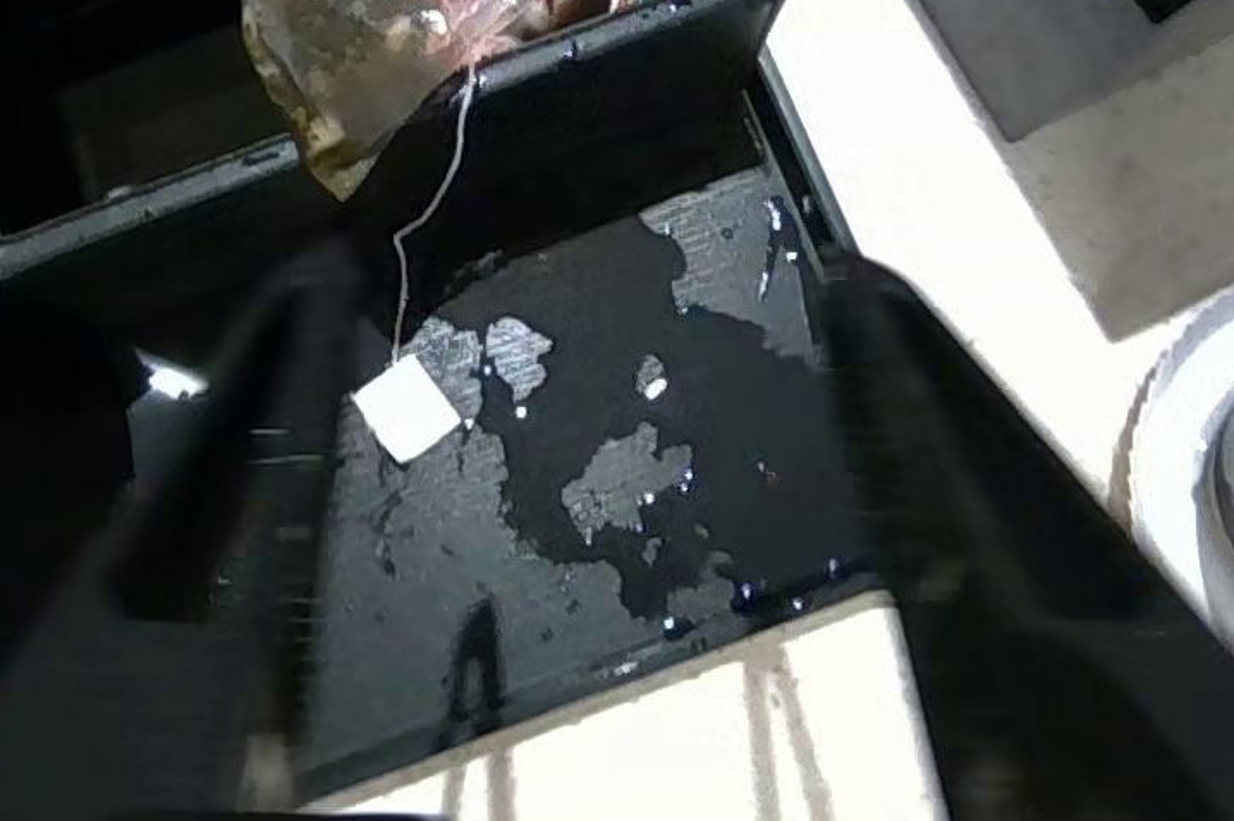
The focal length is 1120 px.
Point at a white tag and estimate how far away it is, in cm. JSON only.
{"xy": [409, 411], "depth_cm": 25.9}
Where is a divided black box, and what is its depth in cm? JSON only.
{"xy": [79, 218], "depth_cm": 20.9}
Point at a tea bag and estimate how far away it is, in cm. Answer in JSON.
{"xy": [365, 23], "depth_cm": 19.3}
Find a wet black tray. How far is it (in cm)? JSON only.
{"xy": [595, 665], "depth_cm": 24.8}
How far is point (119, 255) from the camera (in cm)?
22.0
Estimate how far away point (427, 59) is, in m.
0.198
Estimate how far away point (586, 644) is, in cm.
25.0
